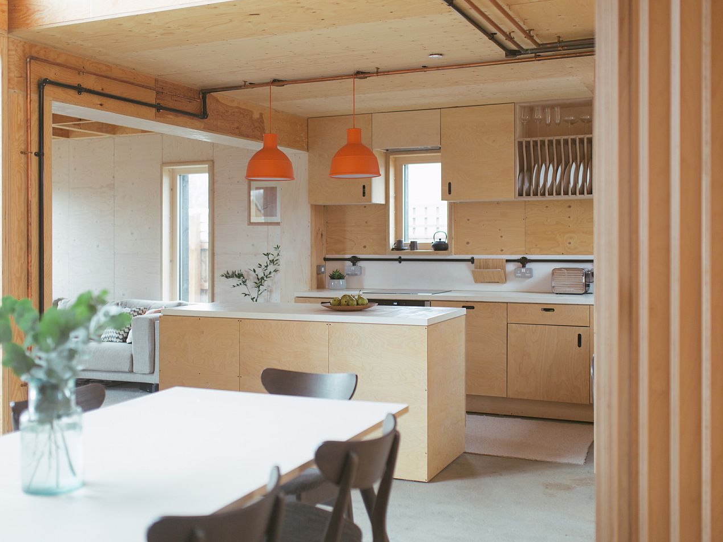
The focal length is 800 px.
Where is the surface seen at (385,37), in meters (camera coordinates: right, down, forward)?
(0.13, -1.29, 4.42)

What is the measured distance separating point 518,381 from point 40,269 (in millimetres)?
3525

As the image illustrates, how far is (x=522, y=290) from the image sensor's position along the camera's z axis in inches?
269

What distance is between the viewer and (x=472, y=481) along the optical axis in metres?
4.44

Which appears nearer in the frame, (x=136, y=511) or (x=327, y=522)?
(x=136, y=511)

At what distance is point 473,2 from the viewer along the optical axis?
3789 millimetres

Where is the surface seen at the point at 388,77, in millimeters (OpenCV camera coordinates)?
(182, -1313, 5436)

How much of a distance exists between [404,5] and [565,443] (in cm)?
308

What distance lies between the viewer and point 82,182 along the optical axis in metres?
8.57

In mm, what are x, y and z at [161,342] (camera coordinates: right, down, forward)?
(-1279, 455, 5106)

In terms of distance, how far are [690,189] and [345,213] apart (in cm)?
558

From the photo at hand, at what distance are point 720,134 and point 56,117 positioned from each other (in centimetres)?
686

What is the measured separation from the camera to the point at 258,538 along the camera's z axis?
1608mm

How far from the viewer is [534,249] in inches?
267

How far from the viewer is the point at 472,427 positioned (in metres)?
5.80

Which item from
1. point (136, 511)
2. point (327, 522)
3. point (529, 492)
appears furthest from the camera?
point (529, 492)

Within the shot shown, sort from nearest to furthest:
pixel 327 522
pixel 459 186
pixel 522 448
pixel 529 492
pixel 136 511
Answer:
pixel 136 511 < pixel 327 522 < pixel 529 492 < pixel 522 448 < pixel 459 186

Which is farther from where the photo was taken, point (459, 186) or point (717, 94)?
point (459, 186)

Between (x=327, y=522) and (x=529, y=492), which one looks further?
(x=529, y=492)

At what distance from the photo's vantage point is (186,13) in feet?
12.5

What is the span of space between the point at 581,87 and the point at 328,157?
232cm

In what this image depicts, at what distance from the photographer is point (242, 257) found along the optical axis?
25.9ft

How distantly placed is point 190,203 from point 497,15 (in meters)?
4.94
